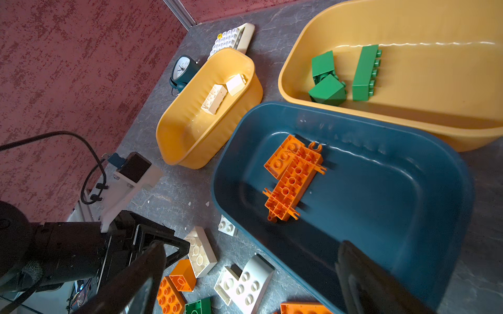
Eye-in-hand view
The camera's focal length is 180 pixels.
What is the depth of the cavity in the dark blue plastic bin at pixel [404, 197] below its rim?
Approximately 64 millimeters
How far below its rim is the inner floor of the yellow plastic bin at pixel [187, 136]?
Approximately 62 millimeters
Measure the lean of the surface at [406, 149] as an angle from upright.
Approximately 8°
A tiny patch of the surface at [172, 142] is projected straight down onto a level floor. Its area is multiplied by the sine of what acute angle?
Approximately 15°
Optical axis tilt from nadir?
Approximately 37°
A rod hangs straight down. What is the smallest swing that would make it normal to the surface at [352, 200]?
Approximately 2°
